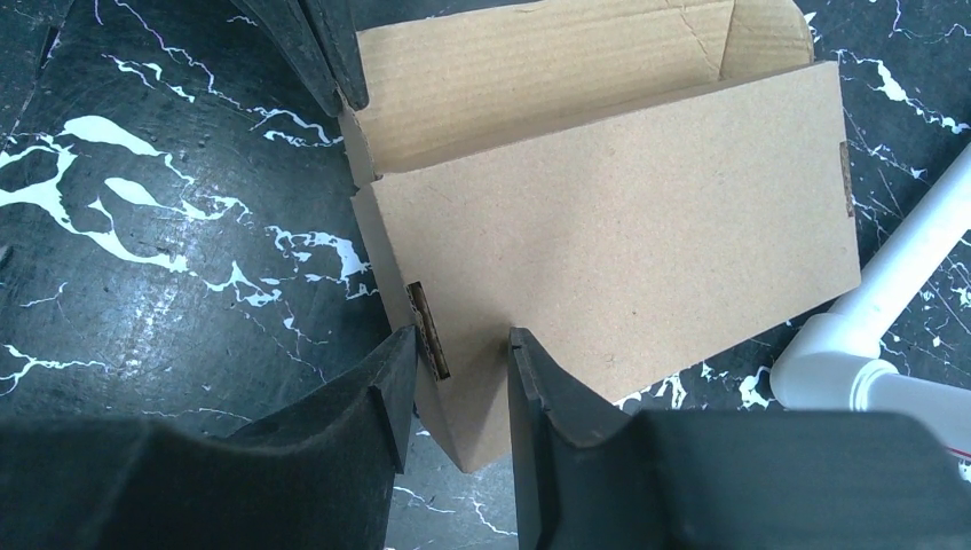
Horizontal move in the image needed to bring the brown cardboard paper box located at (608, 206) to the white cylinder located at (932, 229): right.
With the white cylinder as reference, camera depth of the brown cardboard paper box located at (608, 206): closer.
